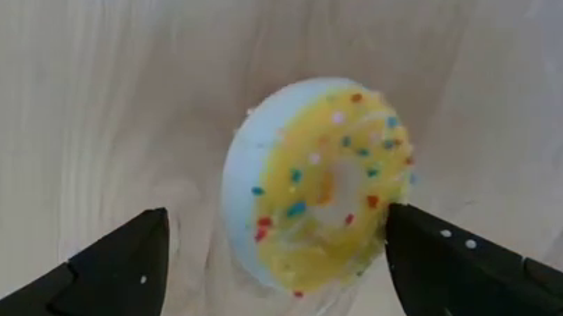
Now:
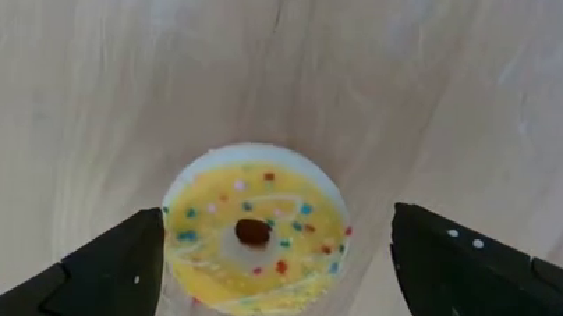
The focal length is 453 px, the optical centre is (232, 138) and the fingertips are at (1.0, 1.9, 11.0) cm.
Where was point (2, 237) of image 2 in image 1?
[10, 211]
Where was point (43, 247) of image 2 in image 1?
[52, 222]
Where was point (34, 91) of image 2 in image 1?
[32, 53]
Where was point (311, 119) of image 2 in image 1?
[323, 64]
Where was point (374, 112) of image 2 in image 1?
[391, 54]
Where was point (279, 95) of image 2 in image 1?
[289, 40]
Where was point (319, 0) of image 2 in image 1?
out of view
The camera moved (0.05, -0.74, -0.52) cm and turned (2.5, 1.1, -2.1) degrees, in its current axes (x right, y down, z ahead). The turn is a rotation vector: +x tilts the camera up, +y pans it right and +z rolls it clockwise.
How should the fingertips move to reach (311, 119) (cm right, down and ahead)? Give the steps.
In image 1: (323, 64)
Lens distortion: small
Without the rotation = (323, 64) rotated by (-2.5, -1.1, 2.1) degrees = (316, 88)
Parallax in y = 88 - 119 = -31 px
Pixels from centre = 88 - 138 = -50 px
Depth = (focal length · move down - pixels from centre · move ahead) / parallax = (453 · (-0.74) - (-50) · (-0.52)) / (-31) = (-335.22 - 26) / (-31) = -361.22 / (-31) = 11.7 cm
Right of the camera = (x - centre x) · depth / focal length = (311 - 232) · 11.7 / 453 = 2.0 cm
Down from the camera = (y - centre y) · depth / focal length = (119 - 138) · 11.7 / 453 = -0.5 cm
Offset = (right, down, depth) - fingertips = (2.0, -0.5, 11.7) - (1.0, 1.9, 11.0) = (1.0, -2.4, 0.7) cm
Between the fingers? no
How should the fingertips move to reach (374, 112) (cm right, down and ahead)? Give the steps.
In image 1: (391, 54)
Lens distortion: small
Without the rotation = (391, 54) rotated by (-2.5, -1.1, 2.1) degrees = (383, 80)
Parallax in y = 80 - 112 = -32 px
Pixels from centre = 80 - 138 = -58 px
Depth = (focal length · move down - pixels from centre · move ahead) / parallax = (453 · (-0.74) - (-58) · (-0.52)) / (-32) = (-335.22 - 30.16) / (-32) = -365.38 / (-32) = 11.4 cm
Right of the camera = (x - centre x) · depth / focal length = (374 - 232) · 11.4 / 453 = 3.6 cm
Down from the camera = (y - centre y) · depth / focal length = (112 - 138) · 11.4 / 453 = -0.7 cm
Offset = (right, down, depth) - fingertips = (3.6, -0.7, 11.4) - (1.0, 1.9, 11.0) = (2.6, -2.6, 0.4) cm
Between the fingers? no
